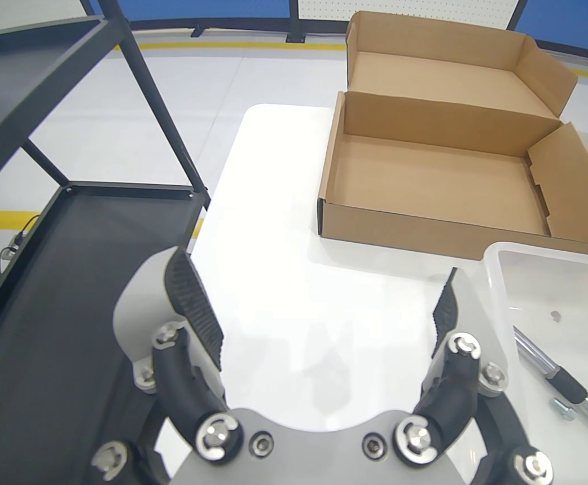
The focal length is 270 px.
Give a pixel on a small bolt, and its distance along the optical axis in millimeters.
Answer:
[564,409], 213 millimeters

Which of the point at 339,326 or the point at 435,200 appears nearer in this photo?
the point at 339,326

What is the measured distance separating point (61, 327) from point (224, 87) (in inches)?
67.24

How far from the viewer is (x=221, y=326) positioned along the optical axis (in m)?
0.276

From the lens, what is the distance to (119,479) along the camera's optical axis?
61mm

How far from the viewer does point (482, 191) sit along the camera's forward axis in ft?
1.208

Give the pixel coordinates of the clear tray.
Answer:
[492,275]

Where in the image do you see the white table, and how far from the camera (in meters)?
[286,183], 0.380 meters

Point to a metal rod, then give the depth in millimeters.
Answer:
(585, 397), 210 millimeters

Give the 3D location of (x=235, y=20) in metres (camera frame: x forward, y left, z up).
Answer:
(2.014, 0.432, 1.638)

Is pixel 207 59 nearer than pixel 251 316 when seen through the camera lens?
No

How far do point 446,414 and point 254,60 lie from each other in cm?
230.4

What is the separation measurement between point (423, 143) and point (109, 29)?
18.03 inches

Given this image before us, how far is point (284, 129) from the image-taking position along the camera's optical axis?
44.6 cm

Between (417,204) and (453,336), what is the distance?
1.025 feet

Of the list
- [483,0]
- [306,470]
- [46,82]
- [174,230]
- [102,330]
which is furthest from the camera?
[483,0]

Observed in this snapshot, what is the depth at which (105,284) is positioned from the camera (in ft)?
1.742

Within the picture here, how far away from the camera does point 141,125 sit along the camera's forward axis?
1580 millimetres

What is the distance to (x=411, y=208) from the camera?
35.4 cm

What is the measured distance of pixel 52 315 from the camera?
1.618 ft

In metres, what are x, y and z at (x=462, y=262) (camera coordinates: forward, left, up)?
(0.307, -0.198, -0.023)
